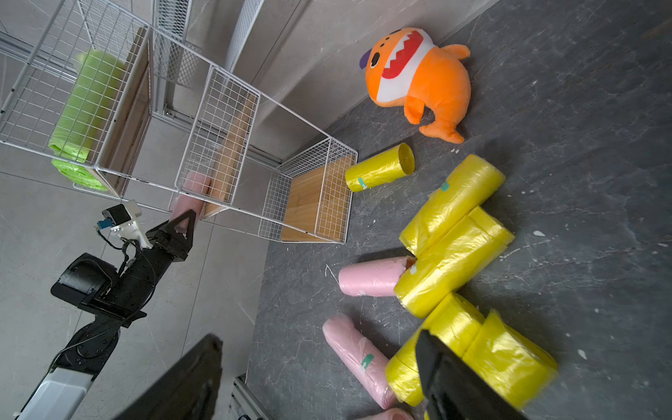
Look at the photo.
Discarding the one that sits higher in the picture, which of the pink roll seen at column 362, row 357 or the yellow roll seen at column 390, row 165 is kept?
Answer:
The pink roll
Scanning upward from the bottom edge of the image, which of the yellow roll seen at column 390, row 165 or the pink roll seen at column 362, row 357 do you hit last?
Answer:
The yellow roll
